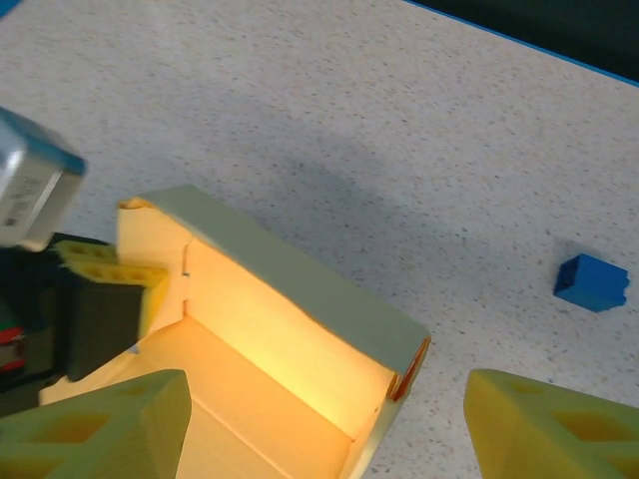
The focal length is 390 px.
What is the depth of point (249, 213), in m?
0.376
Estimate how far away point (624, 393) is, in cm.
31.2
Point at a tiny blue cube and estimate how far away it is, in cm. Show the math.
Location: (592, 282)
Endpoints: (582, 307), (602, 260)
Size in the image = √((602 - 582)² + (307 - 260)²) = 51 px
True size ≈ 4.3 cm
Depth = focal length · true size / size in the image = 390 · 4.3 / 51 = 32.9 cm
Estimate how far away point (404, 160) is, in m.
0.395
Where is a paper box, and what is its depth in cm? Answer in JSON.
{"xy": [270, 329], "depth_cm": 22.9}
